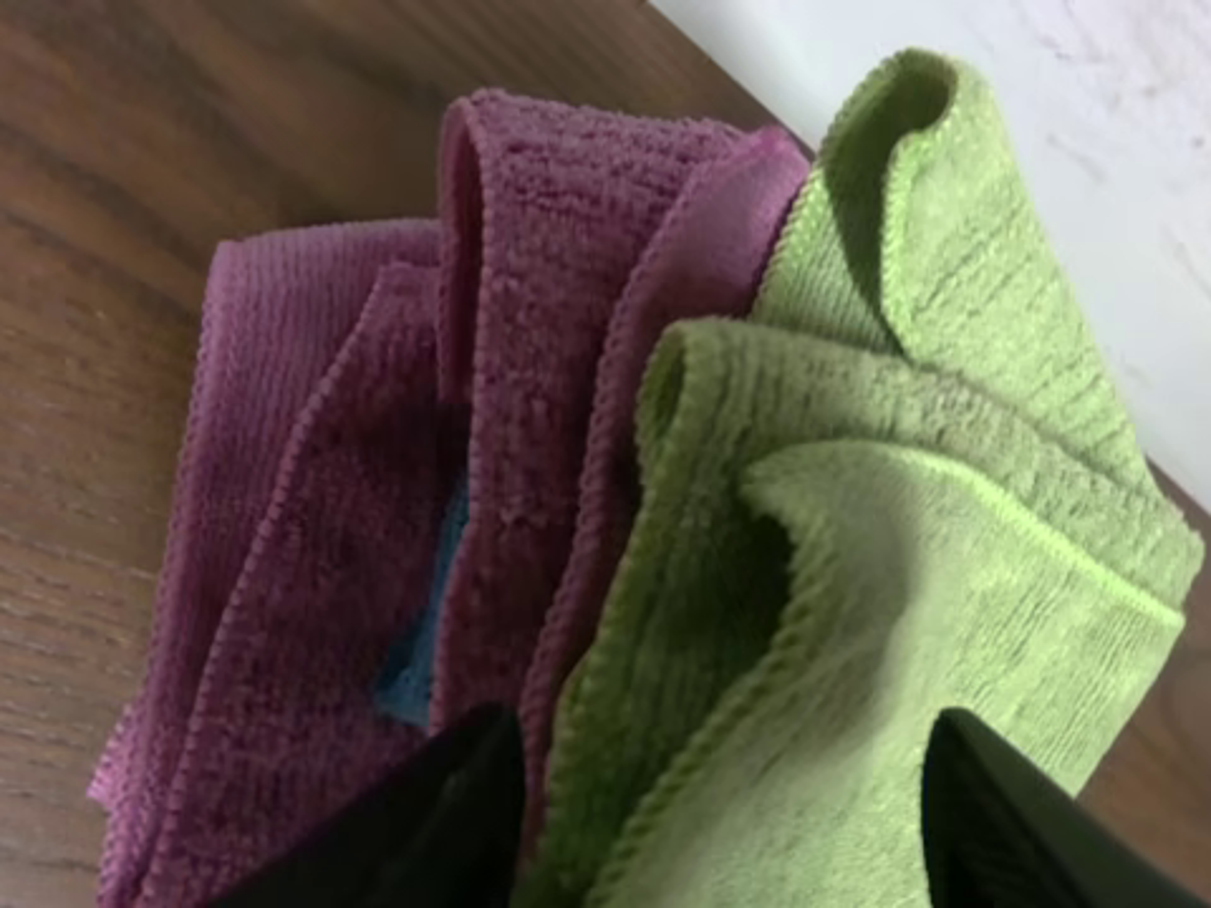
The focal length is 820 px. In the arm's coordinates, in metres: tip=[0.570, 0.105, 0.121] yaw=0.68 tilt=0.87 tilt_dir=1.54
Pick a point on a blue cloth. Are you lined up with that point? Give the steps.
Blue cloth: at (404, 672)
Where the gripper would land if lowered straight down: (682, 738)
Offset right in the image ≈ -0.013 m
Offset up in the image ≈ 0.003 m
Image right, in the arm's axes = (cos(yaw), sin(yaw)) = (cos(0.68), sin(0.68)) = (0.778, 0.629)
Image up, in the arm's axes = (-sin(yaw), cos(yaw)) = (-0.629, 0.778)
Move = offset right × image right + offset up × image up = -0.013 × (0.778, 0.629) + 0.003 × (-0.629, 0.778) = (-0.012, -0.006) m
New position = tip + move = (0.570, 0.105) + (-0.012, -0.006) = (0.558, 0.099) m
Length of the move = √((-0.012)² + (-0.006)²) = 0.013 m
Lined up (within 0.02 m)? 0.013 < 0.02, so yes
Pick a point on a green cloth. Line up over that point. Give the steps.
Green cloth: at (917, 546)
Where the gripper would land if lowered straight down: (682, 738)
Offset right in the image ≈ 0.036 m
Offset up in the image ≈ 0.025 m
Image right, in the arm's axes = (cos(yaw), sin(yaw)) = (cos(0.68), sin(0.68)) = (0.778, 0.629)
Image up, in the arm's axes = (-sin(yaw), cos(yaw)) = (-0.629, 0.778)
Move = offset right × image right + offset up × image up = 0.036 × (0.778, 0.629) + 0.025 × (-0.629, 0.778) = (0.012, 0.042) m
New position = tip + move = (0.570, 0.105) + (0.012, 0.042) = (0.582, 0.147) m
Length of the move = √(0.012² + 0.042²) = 0.044 m
Lined up before the move (within 0.02 m)? 0.044 ≥ 0.02, so no
